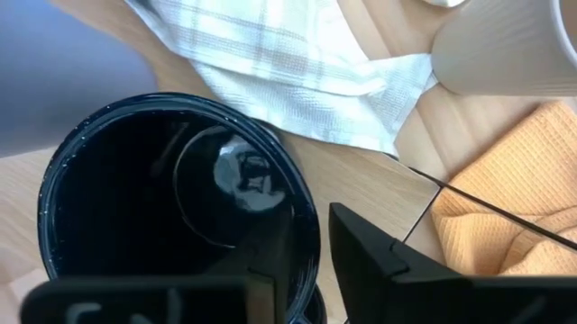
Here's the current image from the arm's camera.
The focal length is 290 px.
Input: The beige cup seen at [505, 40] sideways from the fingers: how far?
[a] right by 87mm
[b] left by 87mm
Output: a
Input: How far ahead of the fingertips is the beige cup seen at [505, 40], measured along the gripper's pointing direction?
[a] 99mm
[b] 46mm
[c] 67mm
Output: b
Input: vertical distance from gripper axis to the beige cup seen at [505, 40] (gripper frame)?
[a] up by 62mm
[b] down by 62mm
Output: a
